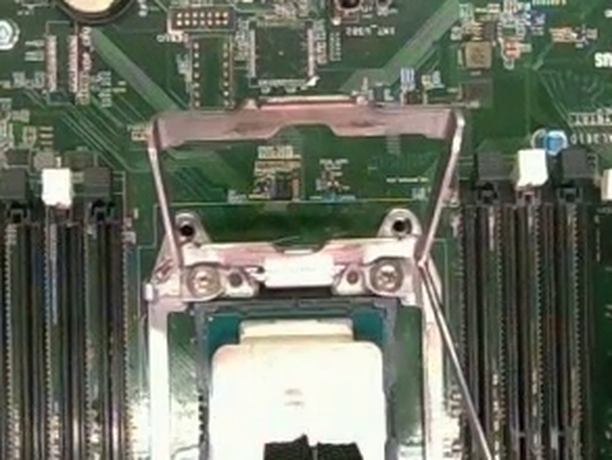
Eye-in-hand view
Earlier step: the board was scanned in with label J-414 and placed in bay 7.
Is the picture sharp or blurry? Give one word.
Blurry
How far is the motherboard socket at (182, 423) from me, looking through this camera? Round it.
22 cm
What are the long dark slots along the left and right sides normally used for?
Holding memory modules
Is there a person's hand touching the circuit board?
No, no hand is visible.
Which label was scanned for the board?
J-414
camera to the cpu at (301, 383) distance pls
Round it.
21 cm
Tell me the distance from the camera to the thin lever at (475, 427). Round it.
22 cm
